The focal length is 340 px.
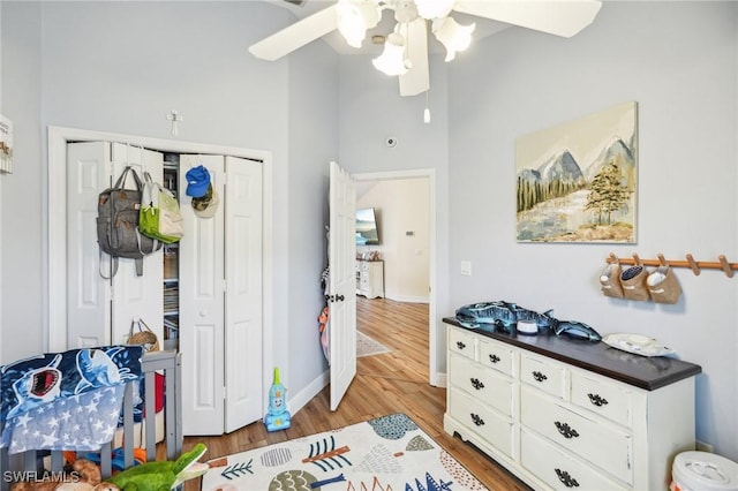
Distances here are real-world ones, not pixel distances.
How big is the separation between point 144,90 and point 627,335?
315 cm

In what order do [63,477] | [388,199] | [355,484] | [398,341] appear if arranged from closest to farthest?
[63,477]
[355,484]
[398,341]
[388,199]

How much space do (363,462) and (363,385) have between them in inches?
42.9

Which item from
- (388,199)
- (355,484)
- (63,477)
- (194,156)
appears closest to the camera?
(63,477)

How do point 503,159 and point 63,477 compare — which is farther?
point 503,159

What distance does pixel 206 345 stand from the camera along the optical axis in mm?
2307

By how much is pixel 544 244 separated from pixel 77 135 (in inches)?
117

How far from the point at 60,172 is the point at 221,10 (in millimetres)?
1468

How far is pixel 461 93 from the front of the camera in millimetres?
2898

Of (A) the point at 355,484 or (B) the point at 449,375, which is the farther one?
(B) the point at 449,375

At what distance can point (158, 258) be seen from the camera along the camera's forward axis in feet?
7.11

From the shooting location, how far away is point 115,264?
202 centimetres

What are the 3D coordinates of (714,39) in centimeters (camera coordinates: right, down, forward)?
(159, -95, 155)

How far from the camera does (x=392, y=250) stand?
7582mm

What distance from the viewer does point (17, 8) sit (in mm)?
1709

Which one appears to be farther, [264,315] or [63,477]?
[264,315]

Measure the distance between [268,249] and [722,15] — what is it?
2.76 meters

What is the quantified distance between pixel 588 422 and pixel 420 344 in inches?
112

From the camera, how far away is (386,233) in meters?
7.72

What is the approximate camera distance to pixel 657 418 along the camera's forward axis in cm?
139

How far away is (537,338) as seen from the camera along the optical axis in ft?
6.33

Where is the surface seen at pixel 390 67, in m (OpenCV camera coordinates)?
(0.08, -0.65, 1.23)

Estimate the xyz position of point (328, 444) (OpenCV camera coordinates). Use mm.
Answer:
(-270, 1311, 2215)
